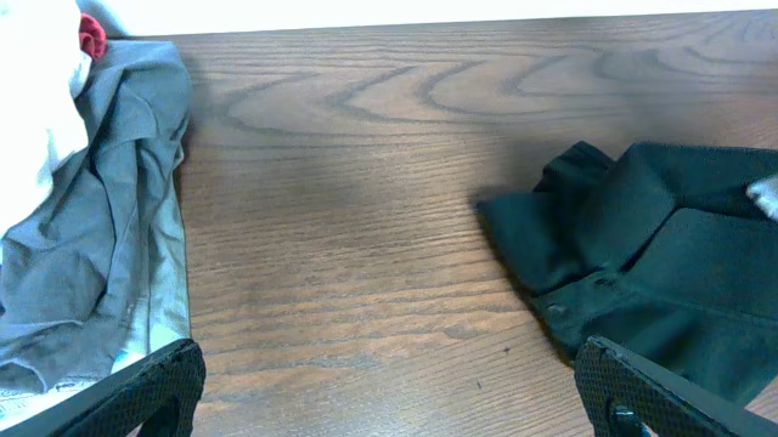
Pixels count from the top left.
The TCP must translate sideways to align with the cloth at (636, 243), by 7.5 inches right.
The side of the gripper that the grey-olive garment at (82, 250) is on is the left.
The camera is separated from the cloth at (636, 243) by 12.0 inches.
